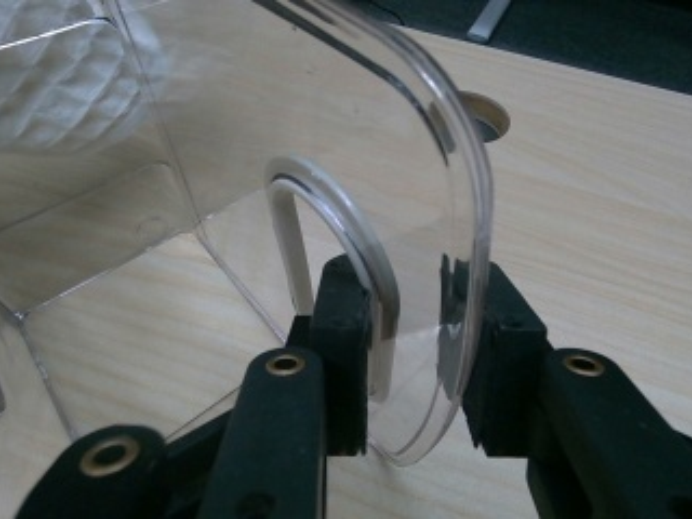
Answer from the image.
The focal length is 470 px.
### Depth of the cloth near (x=16, y=74) from the viewer, in millimetres? Digits only.
152

### Determine whether point (x=132, y=431) is positioned at a distance of less than 100 millimeters from the camera.
yep

### Identify the one closer to the camera: point (x=390, y=355) or point (x=524, y=489).
point (x=390, y=355)

### Need depth of point (x=543, y=424) from the camera. (in millimetres) Digits only.
72

### Estimate the camera's range to point (x=269, y=301). (in millimetres) Digits only.
188

### distance camera point (x=537, y=310)
(in millimetres) Digits only.
198

